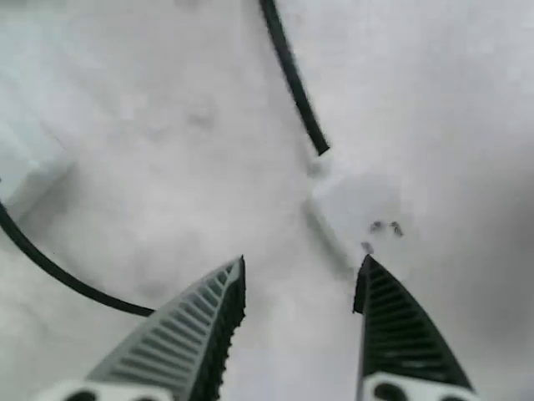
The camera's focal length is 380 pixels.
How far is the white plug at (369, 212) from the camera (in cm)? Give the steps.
Actual size: about 3.1 cm
Edge pixels: (325, 236), (399, 197)
Size in the image = sqrt((399 - 325)^2 + (236 - 197)^2) = 84 px
Depth = focal length * actual size / size in the image = 380 * 3.1 / 84 = 14.0 cm
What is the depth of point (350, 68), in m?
0.126
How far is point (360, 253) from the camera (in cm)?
15.1
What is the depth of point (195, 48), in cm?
12.3
